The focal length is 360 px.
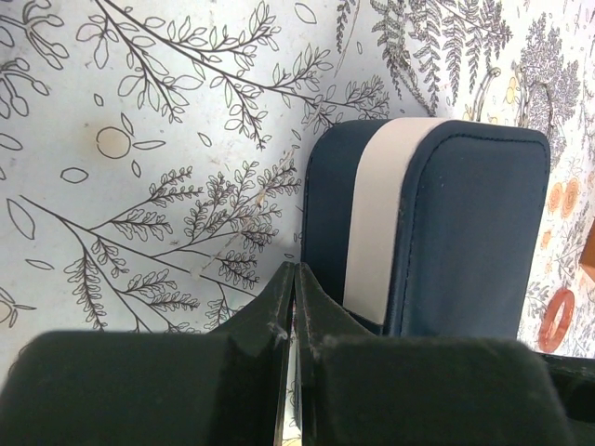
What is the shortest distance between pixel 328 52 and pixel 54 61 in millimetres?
93

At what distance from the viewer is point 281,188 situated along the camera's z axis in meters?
0.14

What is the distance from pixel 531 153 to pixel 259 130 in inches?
4.36

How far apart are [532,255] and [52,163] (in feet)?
0.65

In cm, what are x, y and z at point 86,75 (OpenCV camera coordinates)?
(-5.7, -4.1, 9.5)

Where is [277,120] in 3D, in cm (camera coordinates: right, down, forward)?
(-0.8, -4.0, 13.3)

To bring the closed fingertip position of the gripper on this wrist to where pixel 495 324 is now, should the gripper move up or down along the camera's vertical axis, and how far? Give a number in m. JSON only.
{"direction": "down", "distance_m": 0.026}

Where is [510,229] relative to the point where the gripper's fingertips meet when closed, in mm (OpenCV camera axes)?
(92, -18, 1)

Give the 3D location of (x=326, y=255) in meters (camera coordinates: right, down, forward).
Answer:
(0.010, 0.011, 0.138)

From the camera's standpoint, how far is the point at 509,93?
0.761 feet

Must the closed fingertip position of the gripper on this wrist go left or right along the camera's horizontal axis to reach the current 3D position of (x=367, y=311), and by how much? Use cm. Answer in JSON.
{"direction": "right", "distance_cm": 2.6}

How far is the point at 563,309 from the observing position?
407mm

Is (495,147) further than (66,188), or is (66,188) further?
(495,147)

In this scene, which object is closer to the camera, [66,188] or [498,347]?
[498,347]

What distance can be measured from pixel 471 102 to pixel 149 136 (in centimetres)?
18.2

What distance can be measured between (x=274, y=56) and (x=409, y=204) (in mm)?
71

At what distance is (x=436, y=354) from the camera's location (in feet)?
0.11

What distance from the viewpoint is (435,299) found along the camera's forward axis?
12.6 centimetres

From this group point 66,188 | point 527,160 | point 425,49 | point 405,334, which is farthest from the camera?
point 425,49

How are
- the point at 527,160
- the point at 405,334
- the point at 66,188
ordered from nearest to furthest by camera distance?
the point at 66,188, the point at 405,334, the point at 527,160

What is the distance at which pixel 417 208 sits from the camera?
108mm

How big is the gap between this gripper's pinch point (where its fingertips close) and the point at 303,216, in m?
0.02

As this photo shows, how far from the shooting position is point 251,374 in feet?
0.15

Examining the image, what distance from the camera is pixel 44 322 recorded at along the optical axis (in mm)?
102

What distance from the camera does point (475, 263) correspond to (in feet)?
0.45
